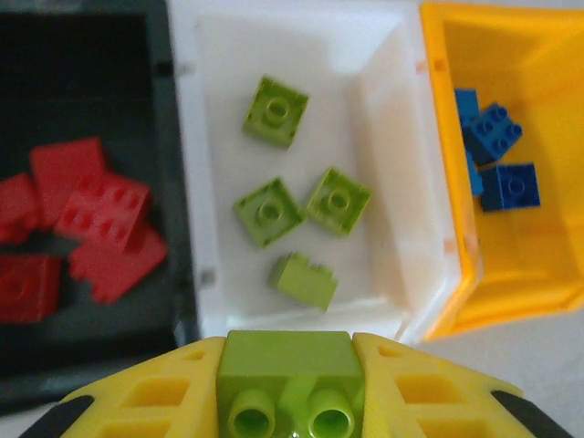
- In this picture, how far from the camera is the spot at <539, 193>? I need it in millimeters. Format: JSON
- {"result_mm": 246}
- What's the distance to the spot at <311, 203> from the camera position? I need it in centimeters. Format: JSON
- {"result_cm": 21.7}
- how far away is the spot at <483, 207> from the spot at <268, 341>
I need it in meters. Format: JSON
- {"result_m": 0.232}
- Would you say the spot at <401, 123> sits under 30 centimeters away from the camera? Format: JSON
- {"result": true}
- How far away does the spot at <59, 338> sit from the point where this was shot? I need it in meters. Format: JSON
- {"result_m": 0.199}
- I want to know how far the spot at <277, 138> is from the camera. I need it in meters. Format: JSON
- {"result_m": 0.218}
